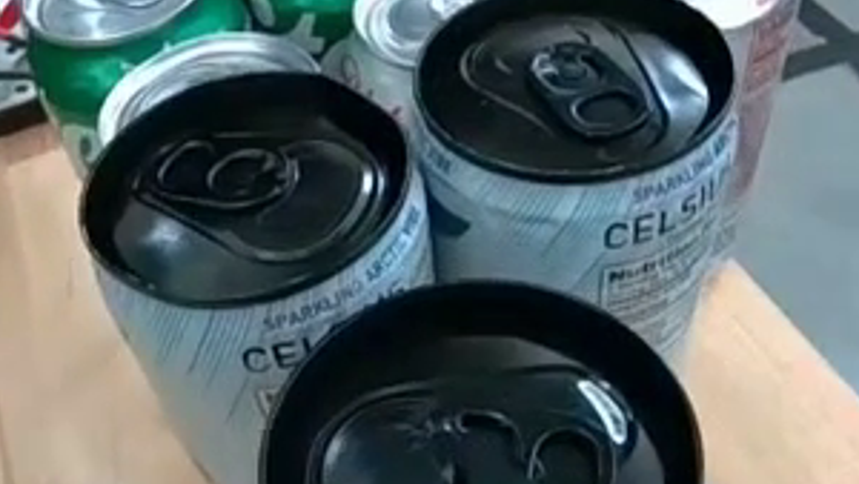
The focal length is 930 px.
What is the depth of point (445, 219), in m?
0.16
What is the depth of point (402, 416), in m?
0.12
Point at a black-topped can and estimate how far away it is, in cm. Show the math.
Position in the image: (256, 196)
Endpoints: (150, 374), (428, 227)
Size in the image = sqrt((428 - 150)**2 + (374 - 227)**2) = 314 px
True size ~ 5.0 cm
Depth = focal length * true size / size in the image = 930 * 5.0 / 314 = 14.8 cm
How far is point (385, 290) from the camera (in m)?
0.14
